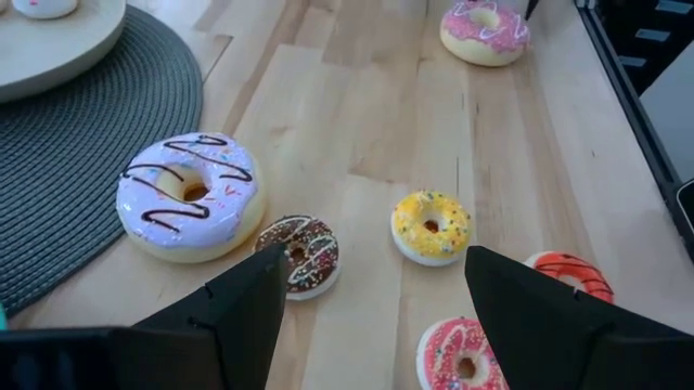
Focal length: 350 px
Held up as a printed transparency and seen from its printed side, which side of the brown donut at (307, 252) would the small pink donut at (462, 359) be on, left or right? -> right
Which horizontal direction in the image must a gripper holding the small pink donut at (462, 359) go to deliver it to the brown donut at (307, 252), right or left? -> left
